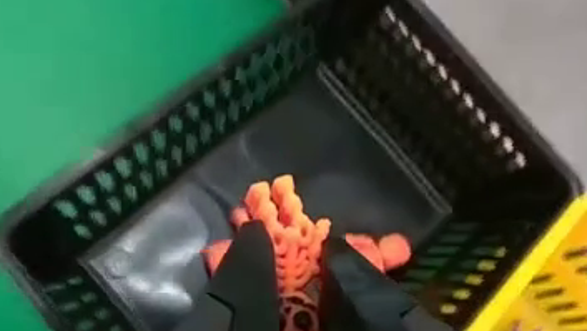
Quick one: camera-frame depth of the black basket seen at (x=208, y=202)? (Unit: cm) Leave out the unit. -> 20.9
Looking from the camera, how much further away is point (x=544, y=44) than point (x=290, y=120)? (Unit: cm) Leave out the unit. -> 68.4
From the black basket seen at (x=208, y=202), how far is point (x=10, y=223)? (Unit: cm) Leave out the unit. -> 8.4
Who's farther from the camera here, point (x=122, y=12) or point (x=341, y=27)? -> point (x=122, y=12)
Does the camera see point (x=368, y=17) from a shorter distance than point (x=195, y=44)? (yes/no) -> Yes
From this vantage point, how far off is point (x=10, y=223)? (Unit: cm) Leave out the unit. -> 13.6
